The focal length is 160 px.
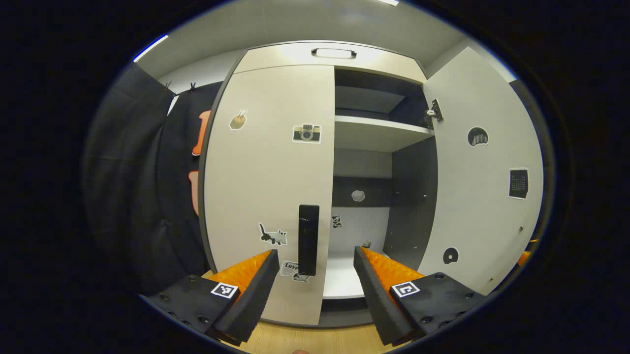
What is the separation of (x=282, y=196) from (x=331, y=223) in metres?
0.323

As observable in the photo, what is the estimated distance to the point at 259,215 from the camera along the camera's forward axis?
258mm

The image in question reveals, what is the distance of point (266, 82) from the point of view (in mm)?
269

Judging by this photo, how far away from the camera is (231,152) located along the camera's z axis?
0.869ft

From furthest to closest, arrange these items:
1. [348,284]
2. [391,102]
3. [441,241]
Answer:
[391,102]
[348,284]
[441,241]

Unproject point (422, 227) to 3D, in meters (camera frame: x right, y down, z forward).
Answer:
(0.271, 0.138, 0.310)

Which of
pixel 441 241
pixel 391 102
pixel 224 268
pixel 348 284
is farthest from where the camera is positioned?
pixel 391 102

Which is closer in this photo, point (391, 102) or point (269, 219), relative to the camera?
point (269, 219)

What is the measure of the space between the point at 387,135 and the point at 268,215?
1.113 feet

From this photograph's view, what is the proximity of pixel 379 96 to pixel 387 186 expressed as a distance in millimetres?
351

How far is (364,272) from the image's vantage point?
103 mm

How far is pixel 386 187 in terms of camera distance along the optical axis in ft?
1.717

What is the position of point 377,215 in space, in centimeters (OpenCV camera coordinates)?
(22.9, 15.0, 52.3)

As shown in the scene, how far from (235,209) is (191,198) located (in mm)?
772

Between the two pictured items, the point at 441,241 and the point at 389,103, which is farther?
the point at 389,103

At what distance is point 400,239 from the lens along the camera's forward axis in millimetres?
406

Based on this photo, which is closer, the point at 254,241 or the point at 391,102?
the point at 254,241

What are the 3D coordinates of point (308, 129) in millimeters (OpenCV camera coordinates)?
(-9, -98, 258)

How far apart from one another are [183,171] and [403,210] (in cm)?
114.1

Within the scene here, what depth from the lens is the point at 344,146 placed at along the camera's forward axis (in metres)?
0.503

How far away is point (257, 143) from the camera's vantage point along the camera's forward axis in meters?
0.262

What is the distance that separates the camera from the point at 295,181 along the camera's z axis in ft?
0.840

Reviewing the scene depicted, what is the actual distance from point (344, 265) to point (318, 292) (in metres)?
0.200
